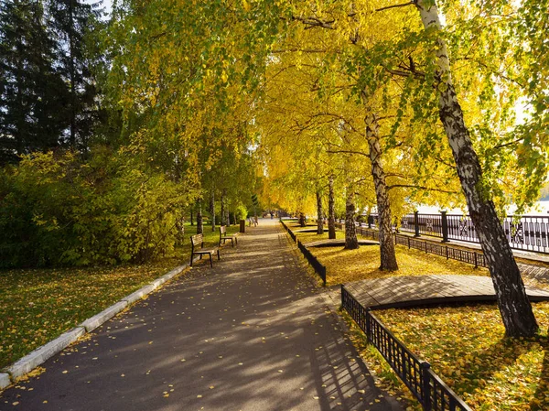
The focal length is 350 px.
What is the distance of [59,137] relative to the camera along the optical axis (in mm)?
23156

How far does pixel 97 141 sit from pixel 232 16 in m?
19.5

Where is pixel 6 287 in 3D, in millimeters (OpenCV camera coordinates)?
(-7062, 2173, 9219)

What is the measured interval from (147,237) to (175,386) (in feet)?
31.3

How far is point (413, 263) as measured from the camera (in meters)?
11.7

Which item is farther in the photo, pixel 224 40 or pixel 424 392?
pixel 224 40

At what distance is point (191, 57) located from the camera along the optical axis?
605cm

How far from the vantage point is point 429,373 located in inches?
115

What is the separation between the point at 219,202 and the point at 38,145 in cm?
2101

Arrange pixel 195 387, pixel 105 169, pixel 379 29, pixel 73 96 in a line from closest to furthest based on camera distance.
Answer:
pixel 195 387 < pixel 379 29 < pixel 105 169 < pixel 73 96

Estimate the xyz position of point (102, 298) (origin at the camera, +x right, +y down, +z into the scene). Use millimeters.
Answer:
(-3805, 2059, 7707)

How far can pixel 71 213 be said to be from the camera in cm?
1215

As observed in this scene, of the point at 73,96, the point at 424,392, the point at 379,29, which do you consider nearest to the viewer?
the point at 424,392

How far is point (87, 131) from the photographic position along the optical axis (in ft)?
76.9

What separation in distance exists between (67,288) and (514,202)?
9.95 meters

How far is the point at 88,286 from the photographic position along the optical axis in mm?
9164

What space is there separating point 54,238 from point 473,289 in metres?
12.7

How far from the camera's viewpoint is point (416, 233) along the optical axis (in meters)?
20.2

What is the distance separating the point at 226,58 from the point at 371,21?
4901mm

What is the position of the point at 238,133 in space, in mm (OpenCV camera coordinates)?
(-996, -1991, 9625)

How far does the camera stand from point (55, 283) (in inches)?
380

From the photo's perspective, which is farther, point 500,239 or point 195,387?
point 500,239

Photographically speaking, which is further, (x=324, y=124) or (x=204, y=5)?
(x=324, y=124)
